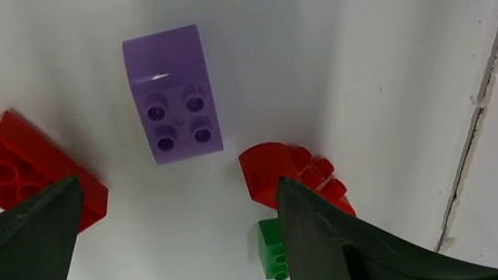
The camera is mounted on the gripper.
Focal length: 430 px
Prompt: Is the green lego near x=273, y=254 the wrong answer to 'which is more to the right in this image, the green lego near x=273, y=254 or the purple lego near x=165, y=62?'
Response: No

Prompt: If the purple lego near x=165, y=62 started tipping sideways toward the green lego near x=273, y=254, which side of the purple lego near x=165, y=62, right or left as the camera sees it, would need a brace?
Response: Right

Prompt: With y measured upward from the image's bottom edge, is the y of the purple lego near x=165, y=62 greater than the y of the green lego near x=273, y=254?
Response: Yes

